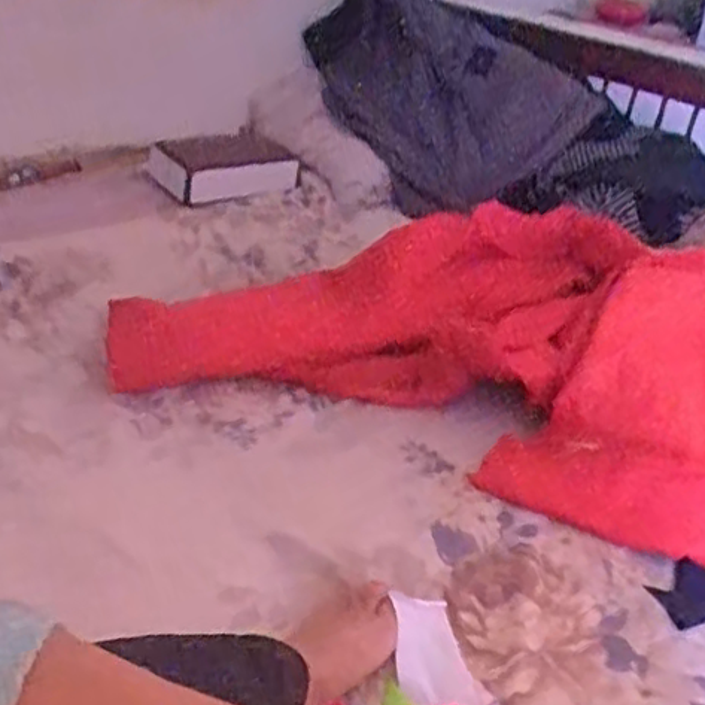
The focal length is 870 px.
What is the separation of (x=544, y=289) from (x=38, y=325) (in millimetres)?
607

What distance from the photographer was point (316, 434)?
0.95 meters

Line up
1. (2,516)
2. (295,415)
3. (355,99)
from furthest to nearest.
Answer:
(355,99), (295,415), (2,516)

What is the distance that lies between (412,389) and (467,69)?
72.8 cm

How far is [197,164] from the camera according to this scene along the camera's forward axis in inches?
49.58

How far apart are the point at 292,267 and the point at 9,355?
1.356ft

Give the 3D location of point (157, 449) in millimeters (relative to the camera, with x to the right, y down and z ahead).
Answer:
(-201, 100, 882)

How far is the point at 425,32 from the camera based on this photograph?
149.9 centimetres

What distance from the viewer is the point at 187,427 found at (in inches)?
35.71

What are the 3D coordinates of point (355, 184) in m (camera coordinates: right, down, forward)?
(0.004, -0.266, 1.396)

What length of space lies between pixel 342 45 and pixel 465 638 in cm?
103.9

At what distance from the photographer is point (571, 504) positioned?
0.89 meters

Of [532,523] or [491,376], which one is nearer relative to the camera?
[532,523]

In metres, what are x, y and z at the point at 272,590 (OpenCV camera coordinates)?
(-0.075, 0.223, 0.798)

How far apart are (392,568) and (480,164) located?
86.9cm

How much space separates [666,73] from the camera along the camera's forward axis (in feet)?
5.24

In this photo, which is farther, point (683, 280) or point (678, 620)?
point (683, 280)

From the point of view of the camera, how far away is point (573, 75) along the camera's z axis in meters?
1.59

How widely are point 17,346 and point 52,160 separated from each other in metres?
0.27

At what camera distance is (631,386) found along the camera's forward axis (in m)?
0.93

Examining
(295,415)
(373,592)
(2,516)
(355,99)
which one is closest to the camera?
(373,592)

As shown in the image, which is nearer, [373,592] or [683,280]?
[373,592]

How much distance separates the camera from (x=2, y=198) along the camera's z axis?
1116mm
